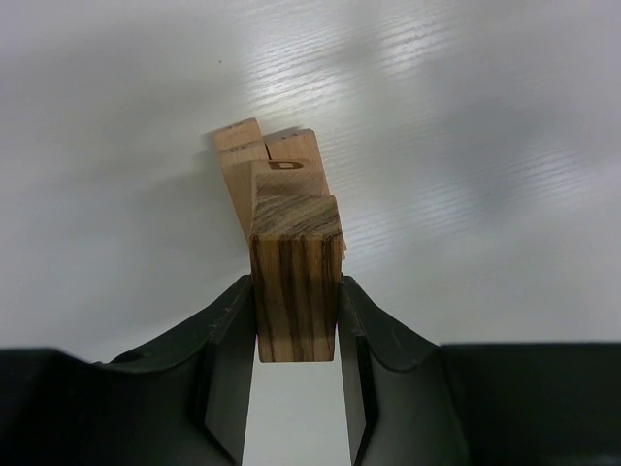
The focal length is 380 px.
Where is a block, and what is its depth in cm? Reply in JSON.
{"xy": [296, 237], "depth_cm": 12.4}
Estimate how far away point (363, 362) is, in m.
0.071
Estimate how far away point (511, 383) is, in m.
0.031
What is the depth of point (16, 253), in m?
0.206
